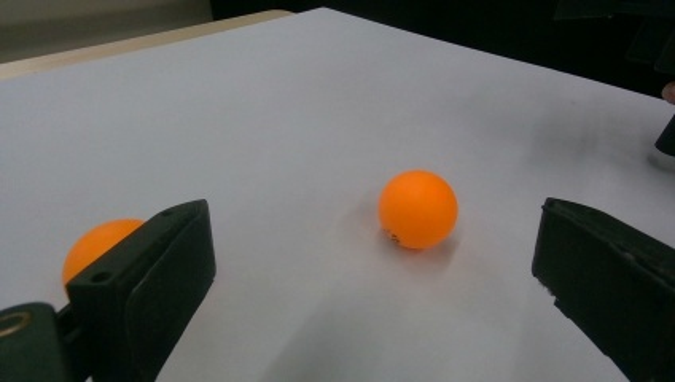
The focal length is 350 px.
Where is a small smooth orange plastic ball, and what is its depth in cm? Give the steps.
Pixel: (417, 201)
Opposite edges: (379, 210), (457, 210)
Apparent size = 457 - 379 = 78 px
Actual size ≈ 3.8 cm
Distance = focal length × actual size / apparent size = 350 × 3.8 / 78 = 17.1 cm
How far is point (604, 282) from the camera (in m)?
0.064
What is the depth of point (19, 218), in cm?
17.9
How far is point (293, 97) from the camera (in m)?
0.307
